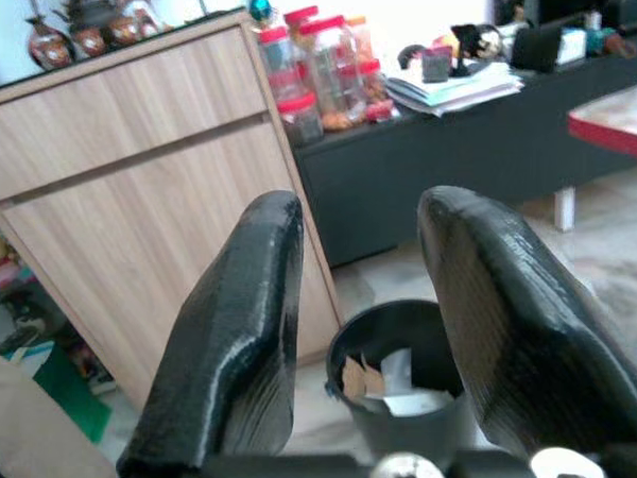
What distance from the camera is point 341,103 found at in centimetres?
105.3

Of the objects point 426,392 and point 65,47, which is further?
point 426,392

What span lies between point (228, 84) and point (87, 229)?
0.393 m

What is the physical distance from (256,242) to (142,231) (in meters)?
0.854

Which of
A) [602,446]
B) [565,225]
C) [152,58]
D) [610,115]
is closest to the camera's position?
[602,446]

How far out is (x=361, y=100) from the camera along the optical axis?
1070 millimetres

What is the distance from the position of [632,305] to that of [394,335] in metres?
0.611

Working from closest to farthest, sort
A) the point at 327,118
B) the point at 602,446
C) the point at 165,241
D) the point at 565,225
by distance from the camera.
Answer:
1. the point at 602,446
2. the point at 165,241
3. the point at 327,118
4. the point at 565,225

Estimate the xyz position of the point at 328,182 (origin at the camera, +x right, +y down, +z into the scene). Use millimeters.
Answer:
(23, -135, 1025)

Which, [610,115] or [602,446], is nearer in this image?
[602,446]

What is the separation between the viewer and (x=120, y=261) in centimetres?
87.6

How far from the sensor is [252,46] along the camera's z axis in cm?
73.5

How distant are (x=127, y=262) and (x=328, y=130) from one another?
548 mm

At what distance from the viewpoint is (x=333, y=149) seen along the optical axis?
3.242 feet

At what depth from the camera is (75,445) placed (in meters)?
0.754

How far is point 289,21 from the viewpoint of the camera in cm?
107.5

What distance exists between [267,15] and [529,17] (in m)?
0.769

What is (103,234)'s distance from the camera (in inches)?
33.20

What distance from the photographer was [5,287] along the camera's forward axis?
1062 millimetres

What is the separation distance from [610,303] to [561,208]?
0.348 m

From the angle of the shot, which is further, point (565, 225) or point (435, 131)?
point (565, 225)

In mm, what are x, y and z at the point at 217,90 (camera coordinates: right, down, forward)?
(-179, -260, 756)

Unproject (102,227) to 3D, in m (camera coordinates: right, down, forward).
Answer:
(-0.421, -0.022, 0.837)
